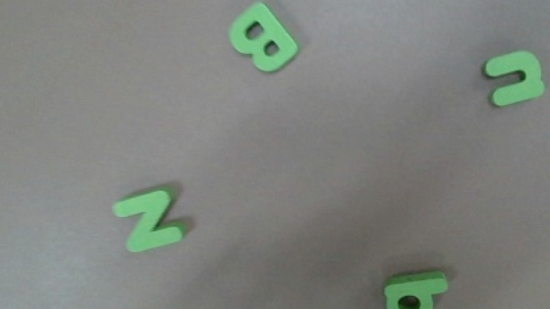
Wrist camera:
What does the small green letter at [271, 49] measure across?
a. 10 mm
b. 22 mm
b.
If you measured the small green letter at [271, 49] with a tape, what would you get along its longest side?
a. 32 mm
b. 7 mm
c. 15 mm
d. 3 mm
a.
Tell me how far into the scene the small green letter at [271, 49] sits, measured from the camera.
a. 252 mm
b. 126 mm
a.
